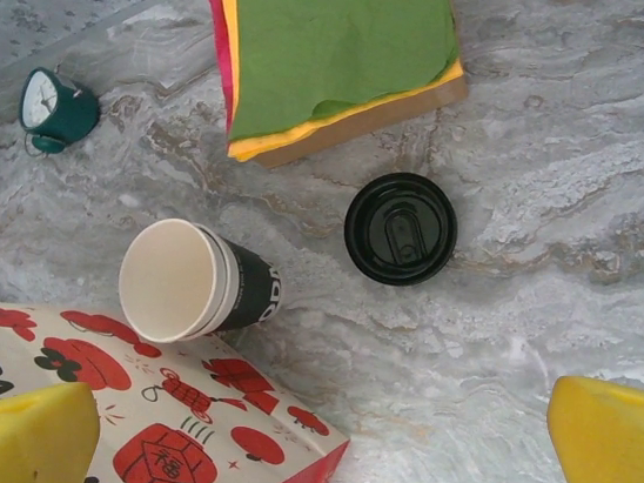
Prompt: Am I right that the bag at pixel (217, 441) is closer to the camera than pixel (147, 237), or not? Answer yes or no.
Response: Yes

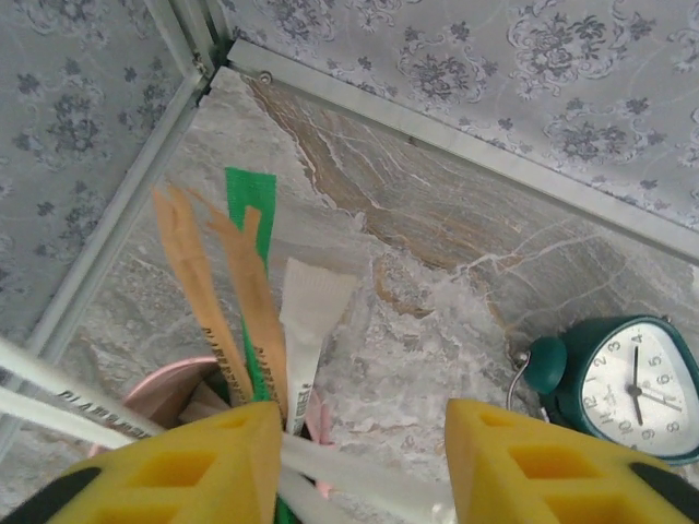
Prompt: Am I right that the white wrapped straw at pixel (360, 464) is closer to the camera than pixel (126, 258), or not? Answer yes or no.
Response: Yes

